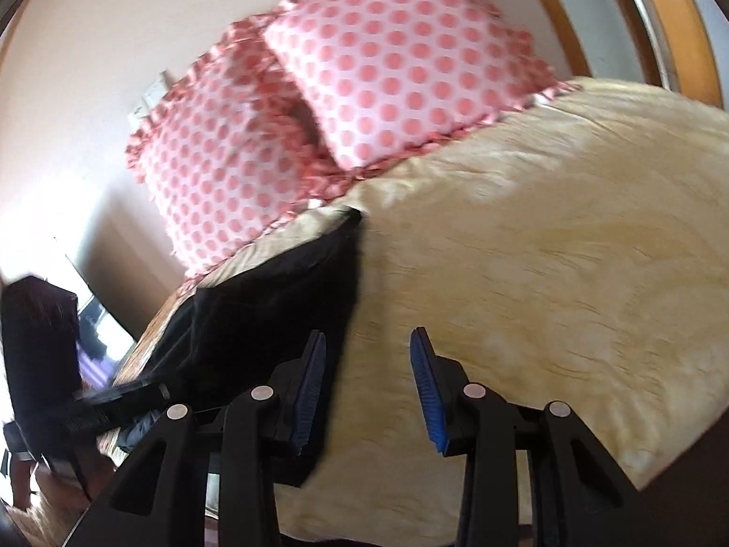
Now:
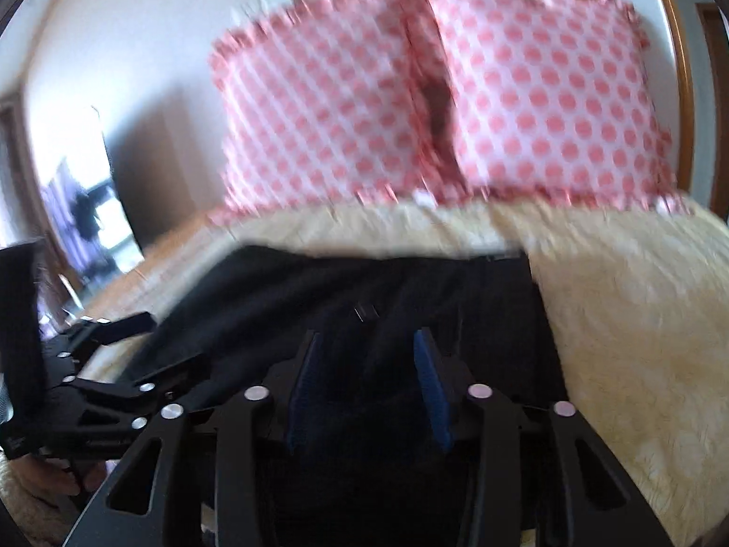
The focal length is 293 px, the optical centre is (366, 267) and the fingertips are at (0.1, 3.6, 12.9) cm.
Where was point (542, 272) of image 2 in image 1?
[389, 220]
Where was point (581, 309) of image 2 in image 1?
[423, 235]
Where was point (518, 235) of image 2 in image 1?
[380, 197]
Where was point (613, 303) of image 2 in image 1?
[461, 214]
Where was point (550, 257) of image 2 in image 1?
[403, 202]
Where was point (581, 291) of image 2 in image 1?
[427, 218]
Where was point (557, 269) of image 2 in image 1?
[405, 210]
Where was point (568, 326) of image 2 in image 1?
[405, 255]
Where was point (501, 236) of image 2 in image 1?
[364, 206]
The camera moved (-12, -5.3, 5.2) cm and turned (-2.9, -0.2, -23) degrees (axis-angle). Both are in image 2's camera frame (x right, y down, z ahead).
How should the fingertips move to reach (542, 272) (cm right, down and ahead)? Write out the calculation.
In image 1: (389, 220)
Lens distortion: too large to triangulate
Depth by eye ~ 26.5 cm
Right of the camera ~ 18.4 cm
Down from the camera ~ 0.5 cm
From the fingertips = (right, down, depth) - fingertips = (18.4, 0.5, 26.5) - (0.1, 3.6, 12.9) = (18.3, -3.1, 13.6) cm
Between the fingers? no
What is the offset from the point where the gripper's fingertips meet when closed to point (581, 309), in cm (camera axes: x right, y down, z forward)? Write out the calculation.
In image 1: (423, 235)
Lens distortion: too large to triangulate
Depth by eye ~ 21.3 cm
Right of the camera ~ 19.7 cm
Down from the camera ~ 3.9 cm
From the fingertips = (right, down, depth) - fingertips = (19.7, 3.9, 21.3) - (0.1, 3.6, 12.9) = (19.6, 0.3, 8.4) cm
Between the fingers? no
